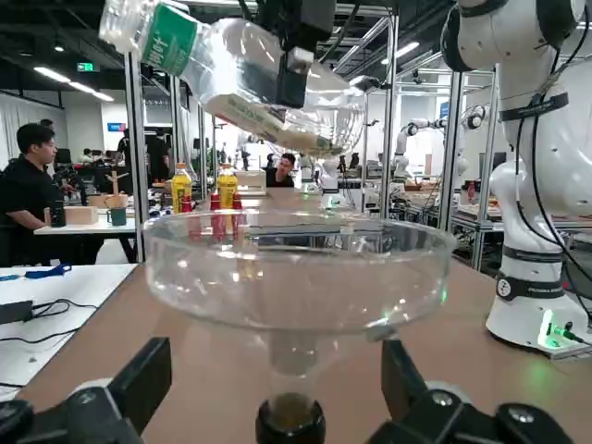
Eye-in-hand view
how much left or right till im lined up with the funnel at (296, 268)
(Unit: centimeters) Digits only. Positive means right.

+0.9

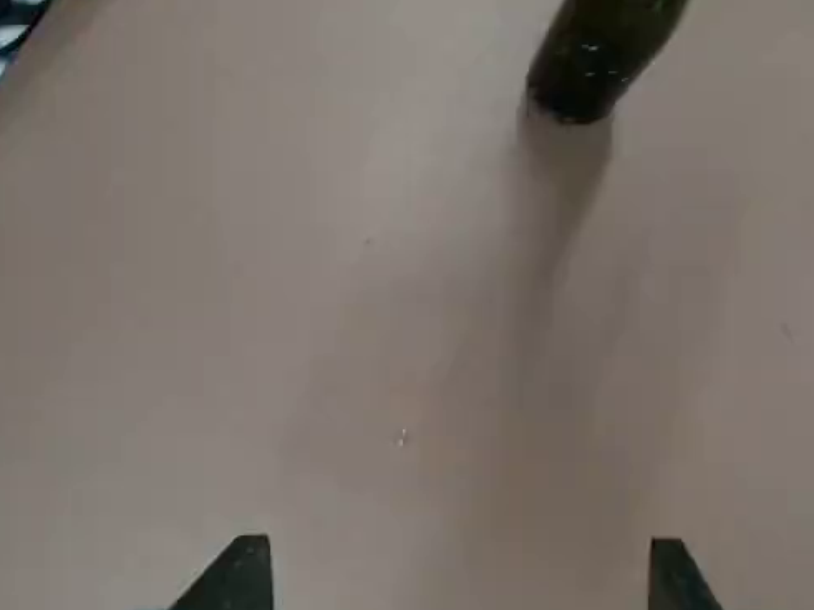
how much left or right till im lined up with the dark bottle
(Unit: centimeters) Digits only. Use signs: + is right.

+8.1

